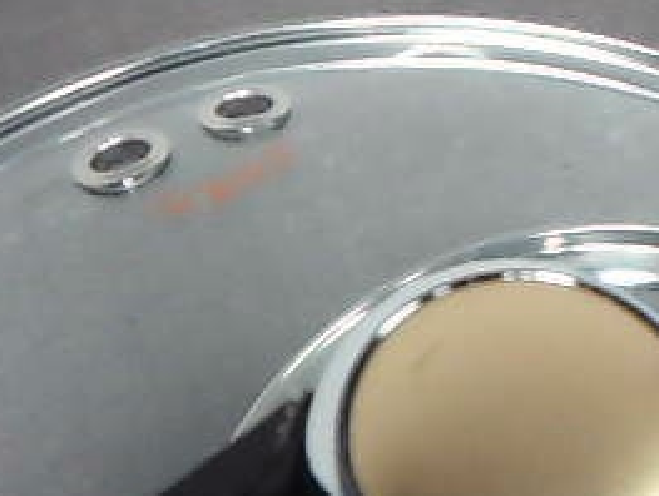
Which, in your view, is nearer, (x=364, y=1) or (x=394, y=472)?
(x=394, y=472)

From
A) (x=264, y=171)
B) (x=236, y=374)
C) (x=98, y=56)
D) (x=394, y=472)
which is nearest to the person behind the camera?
(x=394, y=472)

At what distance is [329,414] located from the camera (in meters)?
0.11

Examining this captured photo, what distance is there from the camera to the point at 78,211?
0.610 ft

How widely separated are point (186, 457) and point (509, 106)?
3.21 inches

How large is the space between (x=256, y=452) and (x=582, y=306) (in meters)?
0.04

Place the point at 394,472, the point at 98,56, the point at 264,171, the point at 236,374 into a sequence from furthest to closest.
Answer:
the point at 98,56, the point at 264,171, the point at 236,374, the point at 394,472

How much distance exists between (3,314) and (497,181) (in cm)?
7.6

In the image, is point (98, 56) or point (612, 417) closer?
point (612, 417)

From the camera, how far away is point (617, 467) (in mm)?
106

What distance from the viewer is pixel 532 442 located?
108mm

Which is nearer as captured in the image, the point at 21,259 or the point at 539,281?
the point at 539,281

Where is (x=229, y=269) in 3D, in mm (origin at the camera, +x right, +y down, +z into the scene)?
(-15, 3, 175)

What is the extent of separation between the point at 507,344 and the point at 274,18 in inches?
23.59

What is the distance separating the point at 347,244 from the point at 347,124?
0.03 m

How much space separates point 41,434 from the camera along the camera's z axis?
6.30 inches

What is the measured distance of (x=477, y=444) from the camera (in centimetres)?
10.9

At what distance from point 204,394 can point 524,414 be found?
6.2cm

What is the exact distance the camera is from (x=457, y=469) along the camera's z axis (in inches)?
4.22

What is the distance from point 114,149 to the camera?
19.4 cm

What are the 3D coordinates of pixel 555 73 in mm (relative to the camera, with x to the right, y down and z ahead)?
(40, -31, 200)

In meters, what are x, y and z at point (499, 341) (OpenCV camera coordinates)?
(0.017, 0.010, 0.116)

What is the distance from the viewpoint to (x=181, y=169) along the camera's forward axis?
0.19 meters
